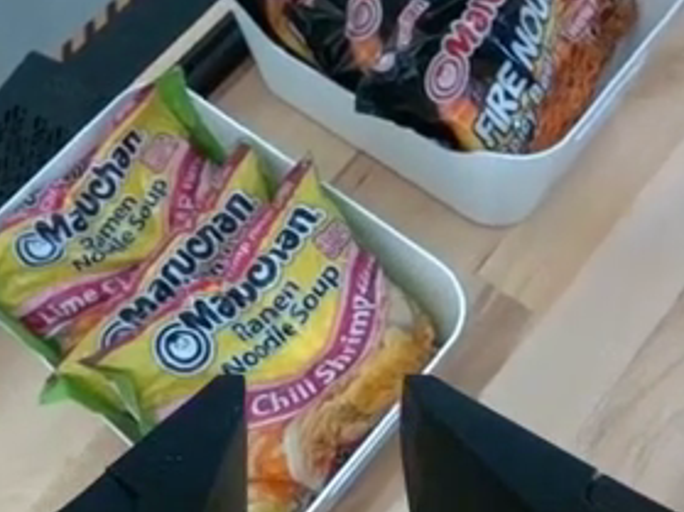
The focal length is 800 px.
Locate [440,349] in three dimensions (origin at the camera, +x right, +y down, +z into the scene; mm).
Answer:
(39, 39, 338)

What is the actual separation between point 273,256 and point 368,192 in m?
0.132

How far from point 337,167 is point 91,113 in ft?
1.519

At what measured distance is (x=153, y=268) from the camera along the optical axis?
0.336 metres

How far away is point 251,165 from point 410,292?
0.089 m

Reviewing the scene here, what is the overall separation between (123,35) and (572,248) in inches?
53.21

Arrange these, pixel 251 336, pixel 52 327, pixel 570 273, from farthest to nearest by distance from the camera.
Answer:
pixel 570 273 → pixel 52 327 → pixel 251 336

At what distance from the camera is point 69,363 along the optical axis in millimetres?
319

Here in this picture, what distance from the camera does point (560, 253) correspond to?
1.371 ft

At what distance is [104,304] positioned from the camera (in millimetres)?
350

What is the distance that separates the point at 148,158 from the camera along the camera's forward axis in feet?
1.211

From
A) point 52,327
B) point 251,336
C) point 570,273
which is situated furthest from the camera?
point 570,273

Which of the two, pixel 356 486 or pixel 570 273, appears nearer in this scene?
pixel 356 486

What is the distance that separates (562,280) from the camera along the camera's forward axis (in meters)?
0.411

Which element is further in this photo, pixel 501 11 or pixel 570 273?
pixel 570 273

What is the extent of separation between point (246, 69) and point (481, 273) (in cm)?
18.8

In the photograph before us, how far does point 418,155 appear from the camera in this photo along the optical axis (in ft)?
1.317

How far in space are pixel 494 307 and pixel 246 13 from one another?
194mm

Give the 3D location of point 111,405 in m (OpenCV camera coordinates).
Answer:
(-0.097, 0.063, 0.323)

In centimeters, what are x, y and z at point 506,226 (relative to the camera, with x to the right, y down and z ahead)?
(8.3, -1.5, 42.6)

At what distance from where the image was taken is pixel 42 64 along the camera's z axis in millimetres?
846

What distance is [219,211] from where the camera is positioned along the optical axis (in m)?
0.346
